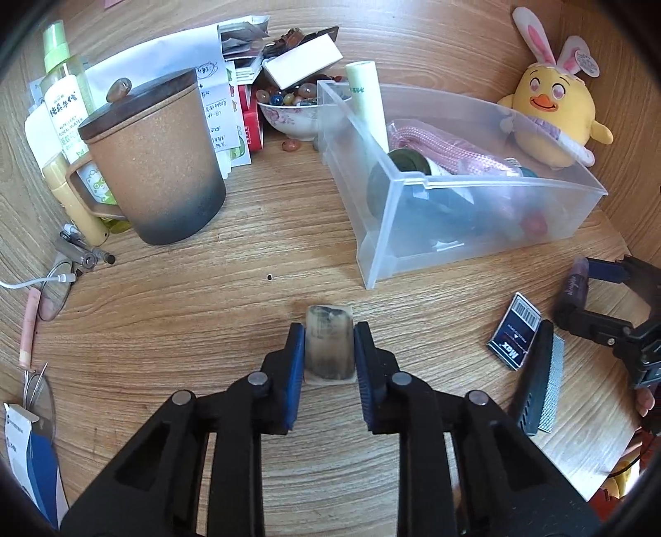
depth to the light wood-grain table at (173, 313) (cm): 13.7
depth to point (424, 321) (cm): 13.8
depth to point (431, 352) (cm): 12.7
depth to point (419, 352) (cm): 12.8
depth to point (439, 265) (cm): 16.2
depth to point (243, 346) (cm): 12.9
